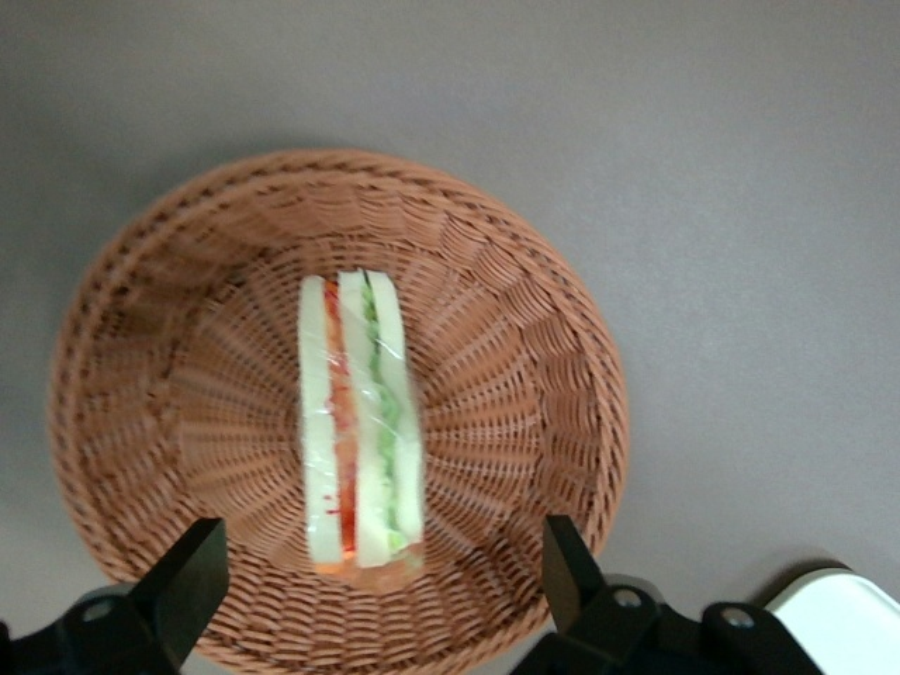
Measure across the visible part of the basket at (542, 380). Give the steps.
True span ~ 28.7 cm
Edge pixels: (49, 412), (627, 412)
Apparent span = 627 - 49 = 578 px
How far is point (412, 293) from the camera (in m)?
0.30
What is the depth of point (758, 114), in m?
0.28
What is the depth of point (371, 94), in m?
0.28
